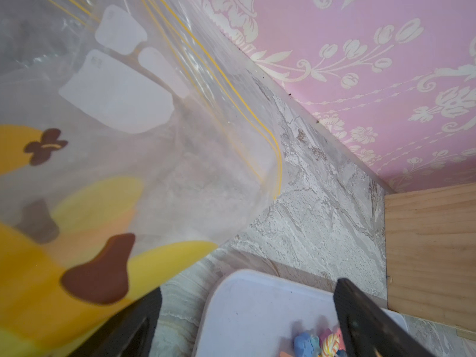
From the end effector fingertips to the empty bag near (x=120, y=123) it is 5.8 inches.
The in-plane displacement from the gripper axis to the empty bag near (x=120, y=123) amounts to 3.9 inches to the left and 2.0 inches up.
